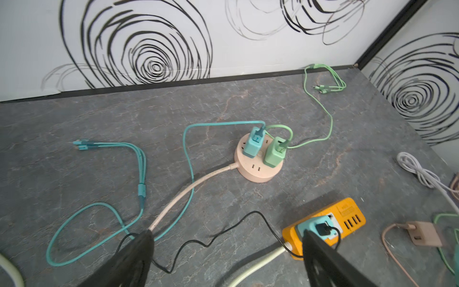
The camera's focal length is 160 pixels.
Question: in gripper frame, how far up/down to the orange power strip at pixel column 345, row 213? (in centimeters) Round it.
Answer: 16 centimeters down

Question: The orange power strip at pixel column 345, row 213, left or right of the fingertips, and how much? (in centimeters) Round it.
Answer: 23 centimeters right

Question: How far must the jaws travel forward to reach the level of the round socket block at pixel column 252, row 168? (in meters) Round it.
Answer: 0.20 meters

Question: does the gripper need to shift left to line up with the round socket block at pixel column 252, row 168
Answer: no

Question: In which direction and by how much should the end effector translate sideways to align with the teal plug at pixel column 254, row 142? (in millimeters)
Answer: 51 millimeters right

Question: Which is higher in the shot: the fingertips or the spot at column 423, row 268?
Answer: the fingertips

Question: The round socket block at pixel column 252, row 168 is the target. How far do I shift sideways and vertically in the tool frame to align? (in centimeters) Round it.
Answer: 5 centimeters right; 9 centimeters down

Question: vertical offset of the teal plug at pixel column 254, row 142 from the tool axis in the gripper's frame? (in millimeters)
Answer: 37 millimeters down

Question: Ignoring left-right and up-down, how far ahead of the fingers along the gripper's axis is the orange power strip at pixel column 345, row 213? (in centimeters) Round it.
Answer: 15 centimeters

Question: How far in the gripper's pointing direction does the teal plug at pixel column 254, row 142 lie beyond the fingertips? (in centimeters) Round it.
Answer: 20 centimeters

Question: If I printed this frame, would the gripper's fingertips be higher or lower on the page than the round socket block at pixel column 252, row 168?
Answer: lower

